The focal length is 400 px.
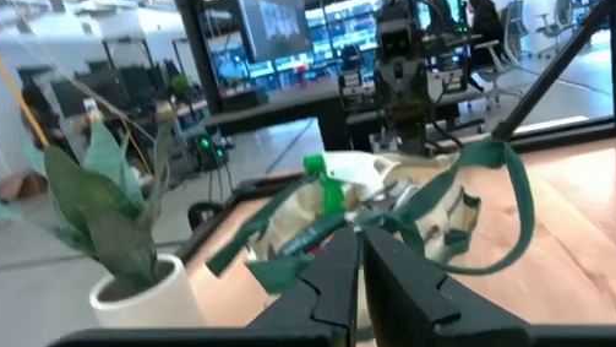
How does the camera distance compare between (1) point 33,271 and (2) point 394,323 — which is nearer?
(2) point 394,323

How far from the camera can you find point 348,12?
362.8 centimetres

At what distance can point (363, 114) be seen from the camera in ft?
3.473

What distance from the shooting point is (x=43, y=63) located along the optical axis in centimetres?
463.7

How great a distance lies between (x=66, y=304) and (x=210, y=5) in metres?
2.287

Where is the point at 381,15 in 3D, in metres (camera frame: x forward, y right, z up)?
(0.603, 0.113, 0.242)

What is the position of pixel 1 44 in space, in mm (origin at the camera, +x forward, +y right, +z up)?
(4454, -3410, 1434)

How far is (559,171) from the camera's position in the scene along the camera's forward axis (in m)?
0.586

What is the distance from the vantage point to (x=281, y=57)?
3.924 feet

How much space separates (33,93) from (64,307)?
126.27 inches

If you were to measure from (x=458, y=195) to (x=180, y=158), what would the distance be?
5013mm

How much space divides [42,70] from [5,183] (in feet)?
6.190

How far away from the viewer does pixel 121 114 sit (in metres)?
4.830

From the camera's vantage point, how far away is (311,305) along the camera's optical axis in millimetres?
64

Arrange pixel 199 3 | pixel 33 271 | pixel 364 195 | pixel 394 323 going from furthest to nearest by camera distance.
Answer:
1. pixel 33 271
2. pixel 199 3
3. pixel 364 195
4. pixel 394 323

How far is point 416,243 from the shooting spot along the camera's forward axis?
25.2 cm

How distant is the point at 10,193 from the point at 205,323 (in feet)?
21.133

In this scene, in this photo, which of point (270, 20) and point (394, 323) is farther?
point (270, 20)

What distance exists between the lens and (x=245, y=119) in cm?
115.2

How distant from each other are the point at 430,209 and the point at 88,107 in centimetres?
526.2

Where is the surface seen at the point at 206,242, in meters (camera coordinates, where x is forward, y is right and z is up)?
(0.658, -0.167, -0.113)

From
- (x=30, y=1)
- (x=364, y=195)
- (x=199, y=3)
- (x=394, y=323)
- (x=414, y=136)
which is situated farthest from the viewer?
(x=30, y=1)

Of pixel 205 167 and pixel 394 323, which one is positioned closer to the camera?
pixel 394 323
